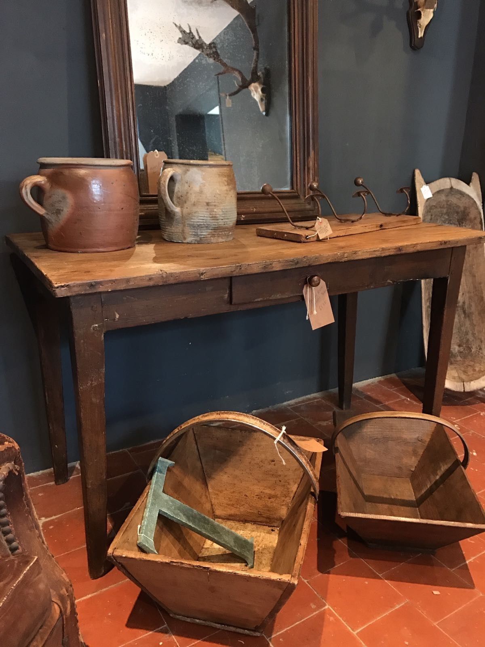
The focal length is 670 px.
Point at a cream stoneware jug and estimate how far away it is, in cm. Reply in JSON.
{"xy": [197, 201], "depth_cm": 177.0}
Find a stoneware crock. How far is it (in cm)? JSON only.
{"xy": [86, 202], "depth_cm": 162.7}
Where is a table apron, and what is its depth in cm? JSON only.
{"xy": [264, 287], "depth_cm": 169.9}
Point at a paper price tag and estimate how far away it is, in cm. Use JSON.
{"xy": [318, 305], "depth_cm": 177.0}
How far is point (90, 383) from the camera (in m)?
1.570
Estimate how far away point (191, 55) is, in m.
2.014
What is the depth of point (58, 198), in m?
1.626
